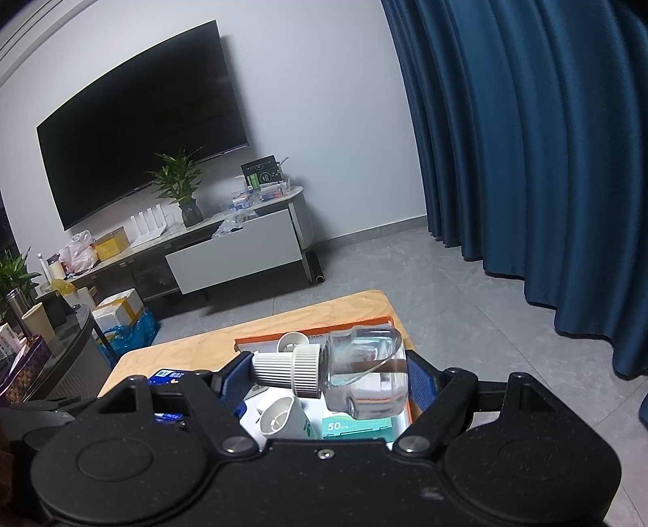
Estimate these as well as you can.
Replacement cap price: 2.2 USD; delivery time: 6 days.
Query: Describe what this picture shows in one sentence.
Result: A black gripper holds a clear container with a white cap above a wooden tabletop with a tray of items, in a living room with a wall-mounted TV, a media console and a long curtain.
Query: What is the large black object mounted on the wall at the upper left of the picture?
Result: It is a flat-screen television.
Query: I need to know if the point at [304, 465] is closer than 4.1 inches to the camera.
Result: Yes
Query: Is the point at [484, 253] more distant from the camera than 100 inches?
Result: No
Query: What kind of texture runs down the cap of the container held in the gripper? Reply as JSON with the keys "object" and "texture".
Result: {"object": "cap", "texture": "ridged"}
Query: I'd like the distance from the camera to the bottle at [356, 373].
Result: 4.5 inches.
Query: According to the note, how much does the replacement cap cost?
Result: The replacement cap costs 2.2 USD.
